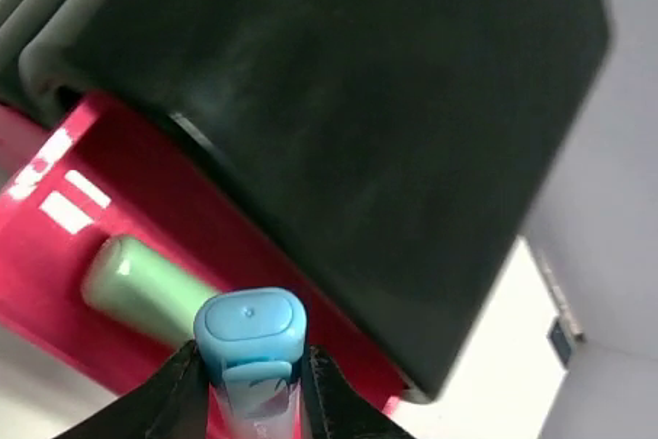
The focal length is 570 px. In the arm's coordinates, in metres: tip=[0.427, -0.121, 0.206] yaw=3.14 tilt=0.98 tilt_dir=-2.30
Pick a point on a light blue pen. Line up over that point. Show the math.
Light blue pen: pixel (247, 352)
Where the gripper would land: (169, 326)
Error right in the image ≈ -0.018 m (measured parallel to the ground, though from here the point appears right of the landing spot)
Error up in the image ≈ 0.010 m (measured parallel to the ground, though from here the point appears below the landing spot)
Image right, in the arm's axes = (cos(yaw), sin(yaw)) = (cos(3.14), sin(3.14)) = (-1.000, 0.002)
Image up, in the arm's axes = (-sin(yaw), cos(yaw)) = (-0.002, -1.000)
Move = error right × image right + error up × image up = -0.018 × (-1.000, 0.002) + 0.010 × (-0.002, -1.000) = (0.018, -0.010) m
Goal = tip + move = (0.427, -0.121) + (0.018, -0.010) = (0.445, -0.131) m
Length of the move = √(0.018² + (-0.010)²) = 0.021 m
Lined up to begin with (within 0.02 m)? 0.021 ≥ 0.02, so no
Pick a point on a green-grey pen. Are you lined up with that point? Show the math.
Green-grey pen: pixel (144, 291)
Where the gripper would land: (169, 326)
Error right in the image ≈ -0.007 m
Error up in the image ≈ 0.012 m
Image right, in the arm's axes = (cos(yaw), sin(yaw)) = (cos(3.14), sin(3.14)) = (-1.000, 0.002)
Image up, in the arm's axes = (-sin(yaw), cos(yaw)) = (-0.002, -1.000)
Move = error right × image right + error up × image up = -0.007 × (-1.000, 0.002) + 0.012 × (-0.002, -1.000) = (0.007, -0.012) m
Goal = tip + move = (0.427, -0.121) + (0.007, -0.012) = (0.434, -0.133) m
Length of the move = √(0.007² + (-0.012)²) = 0.014 m
Lined up (within 0.02 m)? 0.014 < 0.02, so yes
